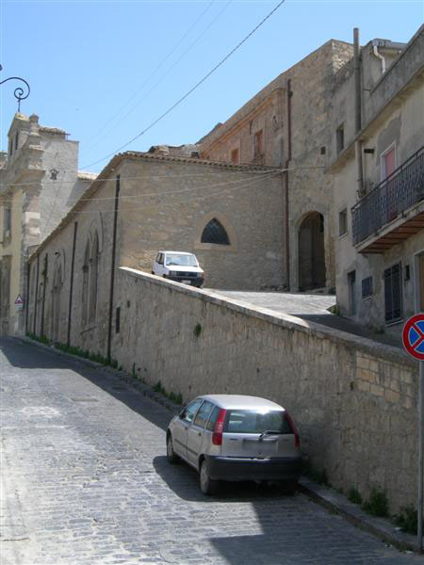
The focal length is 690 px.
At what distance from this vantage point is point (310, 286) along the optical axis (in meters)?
29.8

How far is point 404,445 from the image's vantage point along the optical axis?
8.47 metres

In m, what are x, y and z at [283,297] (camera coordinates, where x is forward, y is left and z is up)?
(23.70, -2.43, -0.50)

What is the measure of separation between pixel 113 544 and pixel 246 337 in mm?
6953

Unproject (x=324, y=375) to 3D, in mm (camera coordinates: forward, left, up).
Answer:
(10656, -1732, -1428)

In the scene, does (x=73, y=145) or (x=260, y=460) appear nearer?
(x=260, y=460)

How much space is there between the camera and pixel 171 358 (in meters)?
18.5

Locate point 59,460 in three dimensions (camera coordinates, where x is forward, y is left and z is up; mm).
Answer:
(10898, 2394, -2794)

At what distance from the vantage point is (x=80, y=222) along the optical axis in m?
33.0

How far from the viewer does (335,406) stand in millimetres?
10219

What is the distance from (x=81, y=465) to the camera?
10.6m

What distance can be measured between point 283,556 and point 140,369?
14.5m

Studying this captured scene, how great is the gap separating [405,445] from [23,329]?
41.1 meters

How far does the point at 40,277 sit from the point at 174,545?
36936mm

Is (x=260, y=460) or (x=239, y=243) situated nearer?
(x=260, y=460)

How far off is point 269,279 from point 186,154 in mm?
15896

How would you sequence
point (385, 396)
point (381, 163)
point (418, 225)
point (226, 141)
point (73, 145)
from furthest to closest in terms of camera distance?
point (73, 145), point (226, 141), point (381, 163), point (418, 225), point (385, 396)

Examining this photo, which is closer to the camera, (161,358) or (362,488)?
(362,488)

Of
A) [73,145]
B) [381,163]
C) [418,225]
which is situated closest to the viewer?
[418,225]

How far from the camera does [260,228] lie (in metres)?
29.6

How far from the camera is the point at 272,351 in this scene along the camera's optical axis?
1256cm

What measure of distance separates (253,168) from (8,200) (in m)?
23.3

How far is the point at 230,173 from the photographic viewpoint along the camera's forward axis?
29219mm
